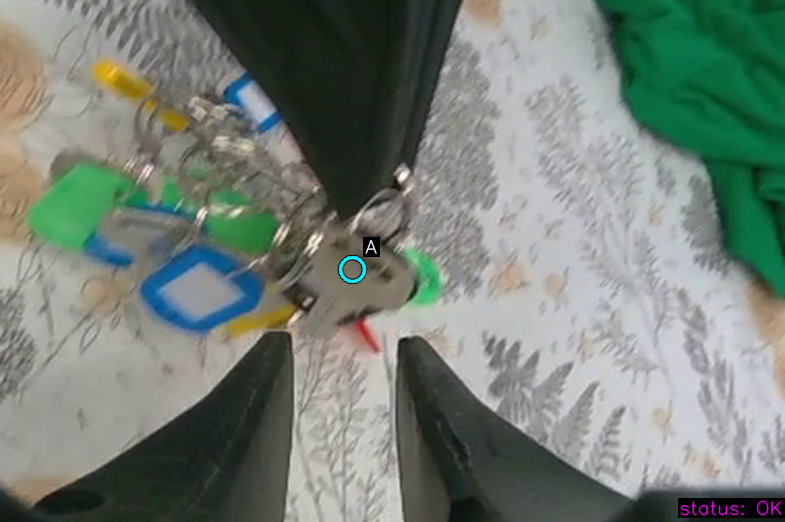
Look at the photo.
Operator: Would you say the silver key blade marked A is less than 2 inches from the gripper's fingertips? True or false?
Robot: True.
